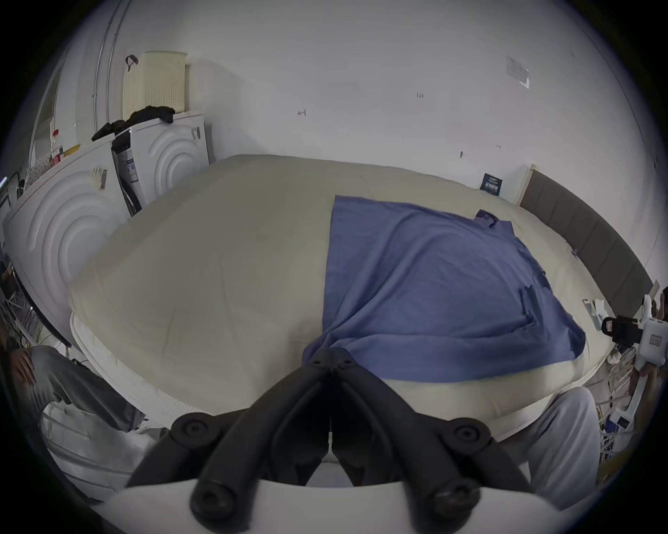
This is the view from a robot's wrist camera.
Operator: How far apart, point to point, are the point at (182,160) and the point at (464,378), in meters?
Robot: Approximately 1.314 meters.
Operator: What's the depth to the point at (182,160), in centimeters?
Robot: Approximately 73.0 centimeters.
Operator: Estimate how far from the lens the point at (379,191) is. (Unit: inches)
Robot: Approximately 24.3 inches.
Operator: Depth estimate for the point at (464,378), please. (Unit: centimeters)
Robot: Approximately 19.1 centimeters.
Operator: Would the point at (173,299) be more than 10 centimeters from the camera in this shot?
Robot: Yes.
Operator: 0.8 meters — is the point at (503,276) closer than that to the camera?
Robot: Yes.
